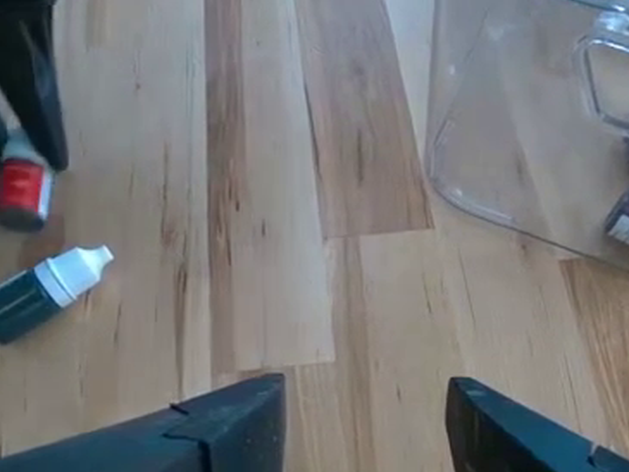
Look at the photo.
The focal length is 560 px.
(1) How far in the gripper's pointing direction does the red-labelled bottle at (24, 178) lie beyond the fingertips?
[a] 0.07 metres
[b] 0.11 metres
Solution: [b]
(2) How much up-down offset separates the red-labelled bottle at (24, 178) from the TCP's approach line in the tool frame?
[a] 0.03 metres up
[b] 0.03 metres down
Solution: [a]
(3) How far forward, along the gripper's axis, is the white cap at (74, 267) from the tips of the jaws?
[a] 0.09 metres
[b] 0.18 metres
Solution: [a]
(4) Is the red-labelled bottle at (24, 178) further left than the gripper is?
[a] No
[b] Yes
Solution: [b]
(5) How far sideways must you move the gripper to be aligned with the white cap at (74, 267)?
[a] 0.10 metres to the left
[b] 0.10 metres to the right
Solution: [a]
